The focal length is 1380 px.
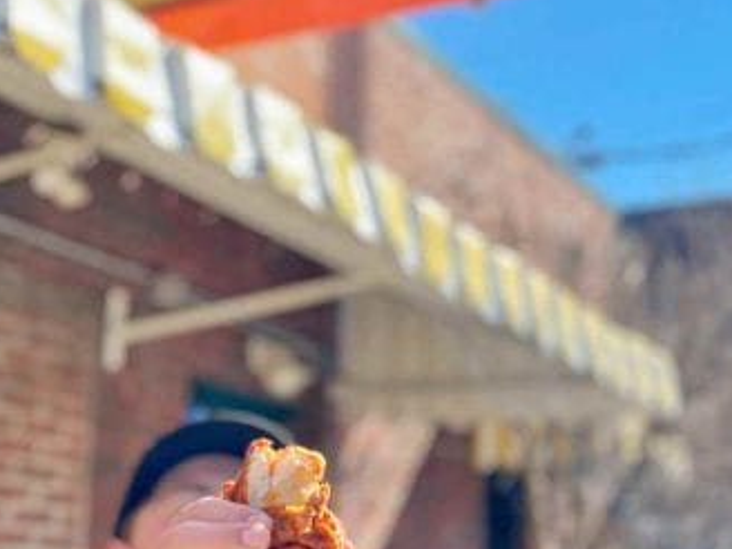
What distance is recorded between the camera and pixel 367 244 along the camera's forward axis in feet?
15.0

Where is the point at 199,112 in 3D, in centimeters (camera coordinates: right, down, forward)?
(-43, -42, 360)

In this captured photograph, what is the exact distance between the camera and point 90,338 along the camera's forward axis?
17.1 feet

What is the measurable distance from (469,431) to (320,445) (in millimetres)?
2028

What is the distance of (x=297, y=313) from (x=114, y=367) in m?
1.59

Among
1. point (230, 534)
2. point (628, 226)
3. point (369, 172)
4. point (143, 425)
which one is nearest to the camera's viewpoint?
point (230, 534)

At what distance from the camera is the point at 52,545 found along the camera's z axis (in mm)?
4915

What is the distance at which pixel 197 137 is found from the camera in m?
3.56

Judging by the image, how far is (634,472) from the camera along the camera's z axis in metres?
8.57

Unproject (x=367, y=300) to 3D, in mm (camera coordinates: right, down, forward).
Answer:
(6, 132, 6926)

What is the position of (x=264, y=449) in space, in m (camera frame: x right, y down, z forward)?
(-0.11, 0.18, 1.43)

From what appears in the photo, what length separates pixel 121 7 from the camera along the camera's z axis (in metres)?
3.52

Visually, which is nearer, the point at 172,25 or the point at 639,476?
the point at 172,25

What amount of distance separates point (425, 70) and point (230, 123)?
4.83 m

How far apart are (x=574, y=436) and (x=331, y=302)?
1.97 meters

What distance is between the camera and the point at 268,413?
6577mm

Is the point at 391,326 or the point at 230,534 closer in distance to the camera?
the point at 230,534

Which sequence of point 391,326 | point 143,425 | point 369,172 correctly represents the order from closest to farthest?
point 369,172
point 143,425
point 391,326

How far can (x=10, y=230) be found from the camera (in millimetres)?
4818

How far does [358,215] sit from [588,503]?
445 centimetres

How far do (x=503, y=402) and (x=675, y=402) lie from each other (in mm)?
1010

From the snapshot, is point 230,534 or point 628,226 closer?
point 230,534

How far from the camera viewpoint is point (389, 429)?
7.71 meters
